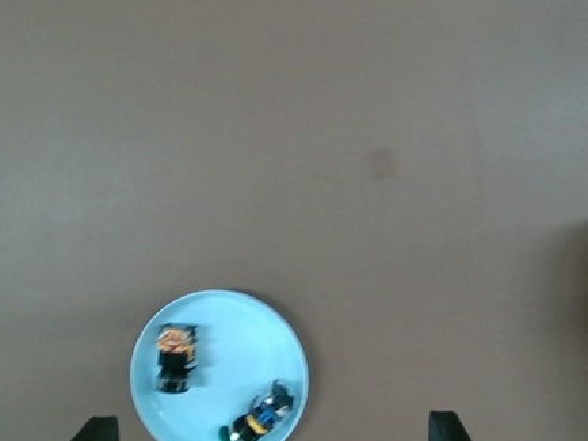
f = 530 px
- the switch at (178,356) z-depth: 53 cm
- camera range to the surface at (114,360): 57 cm
- distance camera to the surface at (37,239): 58 cm
